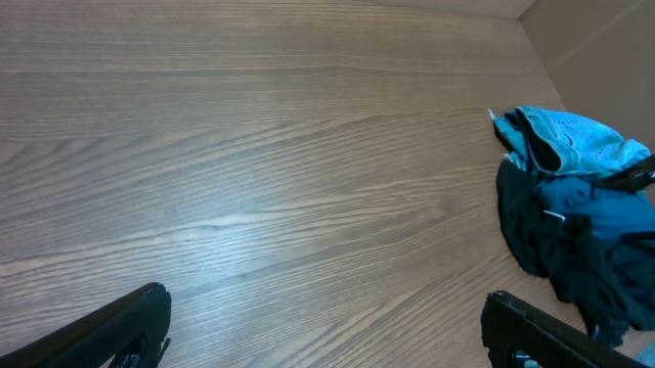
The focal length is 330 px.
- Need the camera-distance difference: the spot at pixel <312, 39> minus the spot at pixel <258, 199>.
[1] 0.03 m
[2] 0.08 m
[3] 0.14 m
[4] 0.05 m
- [3]
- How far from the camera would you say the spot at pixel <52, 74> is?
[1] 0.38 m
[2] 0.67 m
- [1]
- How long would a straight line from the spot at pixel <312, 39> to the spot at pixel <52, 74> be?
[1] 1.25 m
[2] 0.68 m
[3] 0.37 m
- [3]
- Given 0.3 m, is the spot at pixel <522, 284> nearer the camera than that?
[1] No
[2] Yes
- [1]
